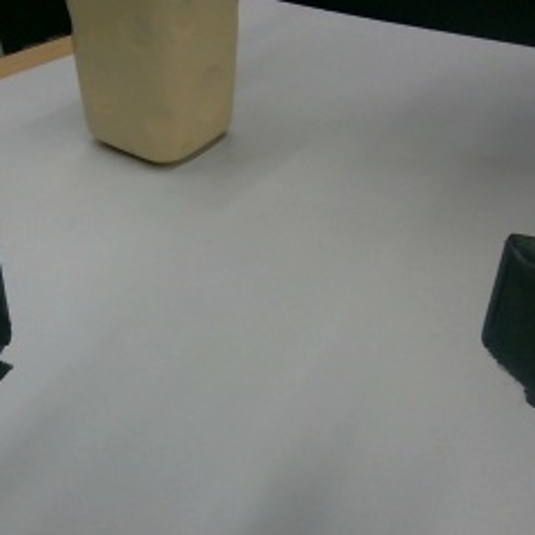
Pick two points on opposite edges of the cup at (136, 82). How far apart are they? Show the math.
Real size ≈ 9.7 cm
Opposite edges: (79, 82), (235, 82)
Size in the image = 235 - 79 = 156 px
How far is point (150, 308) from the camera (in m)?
0.218
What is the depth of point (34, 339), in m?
0.203
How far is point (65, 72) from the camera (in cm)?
43.1
